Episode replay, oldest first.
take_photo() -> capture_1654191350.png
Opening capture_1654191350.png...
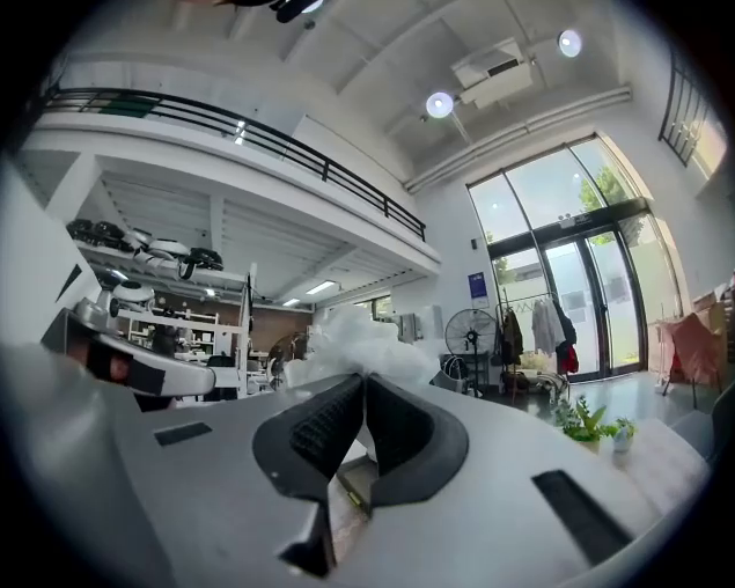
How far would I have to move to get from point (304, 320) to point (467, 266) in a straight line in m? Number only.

6.18

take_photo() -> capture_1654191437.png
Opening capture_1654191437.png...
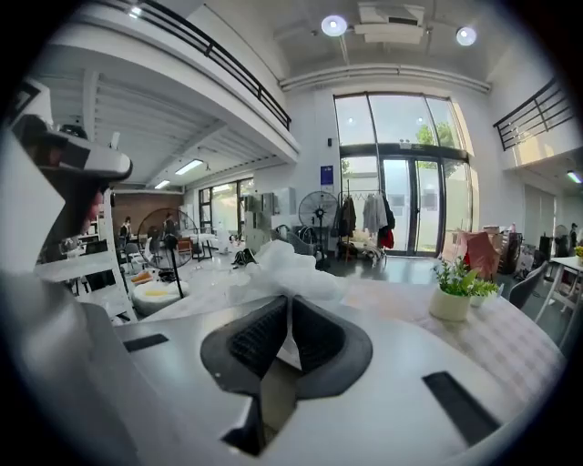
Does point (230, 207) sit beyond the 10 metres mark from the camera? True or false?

false

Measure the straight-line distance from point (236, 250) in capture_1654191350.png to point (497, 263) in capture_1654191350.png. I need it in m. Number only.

4.94

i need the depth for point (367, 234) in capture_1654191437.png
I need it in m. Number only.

3.01

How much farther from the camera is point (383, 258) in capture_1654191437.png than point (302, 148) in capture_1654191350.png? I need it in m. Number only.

0.66

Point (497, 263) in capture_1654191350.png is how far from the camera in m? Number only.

2.91

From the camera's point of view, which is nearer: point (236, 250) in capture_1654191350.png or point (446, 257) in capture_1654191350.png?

point (236, 250) in capture_1654191350.png

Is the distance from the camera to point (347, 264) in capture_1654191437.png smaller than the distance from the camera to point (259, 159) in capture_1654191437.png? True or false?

true

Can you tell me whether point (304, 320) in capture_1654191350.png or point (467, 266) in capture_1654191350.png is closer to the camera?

point (467, 266) in capture_1654191350.png

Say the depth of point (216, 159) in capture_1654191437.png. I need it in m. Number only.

3.26

